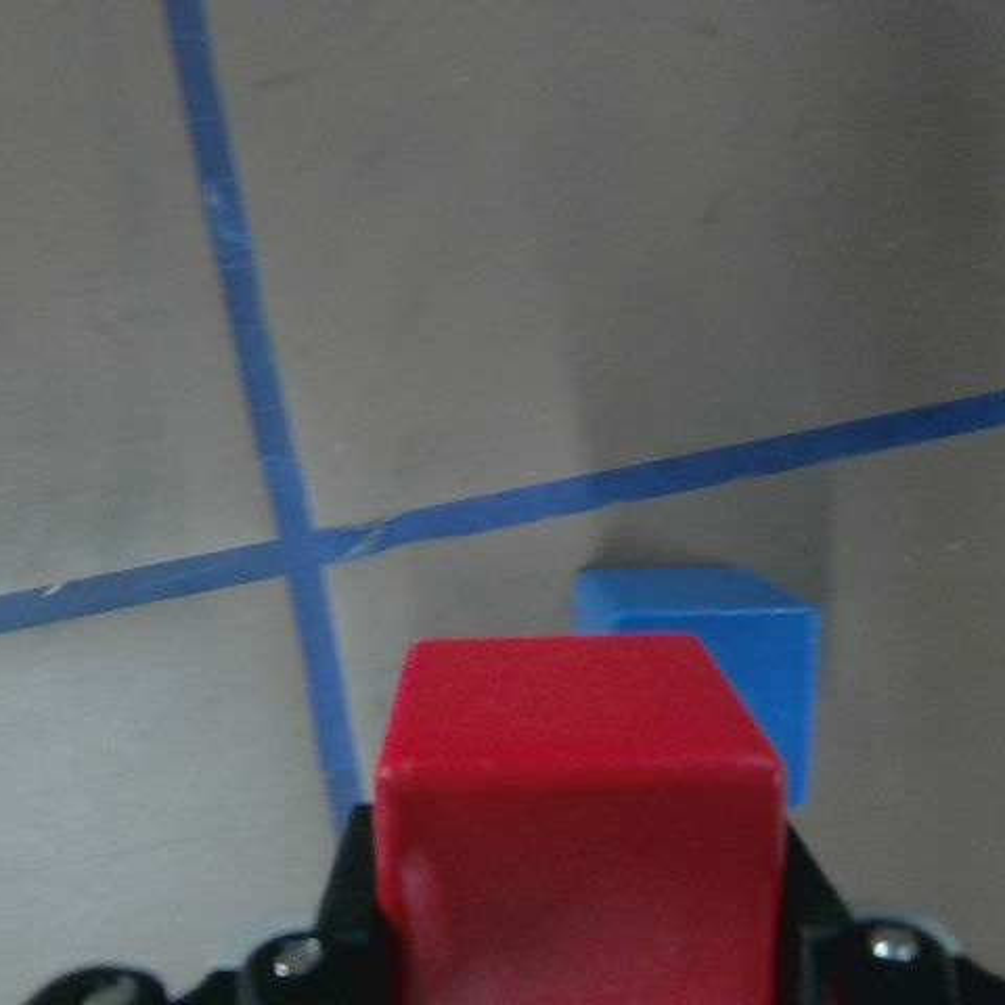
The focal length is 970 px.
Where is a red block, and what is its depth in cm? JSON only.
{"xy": [581, 790], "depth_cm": 11.4}
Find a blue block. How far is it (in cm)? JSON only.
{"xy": [758, 629], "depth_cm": 21.8}
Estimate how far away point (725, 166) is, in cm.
25.8
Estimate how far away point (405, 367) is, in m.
0.258
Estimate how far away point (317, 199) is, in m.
0.250
